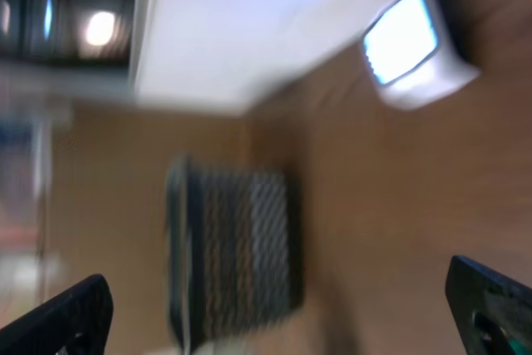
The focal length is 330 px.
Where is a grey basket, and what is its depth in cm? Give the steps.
Pixel: (236, 254)
Edge pixels: (232, 169), (236, 335)
Size in pixels = sqrt((236 - 232)^2 + (335 - 169)^2) = 166 px
Physical size: about 34.1 cm
Distance = focal length * physical size / size in pixels = 330 * 34.1 / 166 = 67.8 cm
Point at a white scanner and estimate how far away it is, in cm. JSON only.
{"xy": [415, 48], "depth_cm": 38.5}
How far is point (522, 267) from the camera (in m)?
0.350
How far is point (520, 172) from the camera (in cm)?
35.3
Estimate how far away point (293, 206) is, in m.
0.760
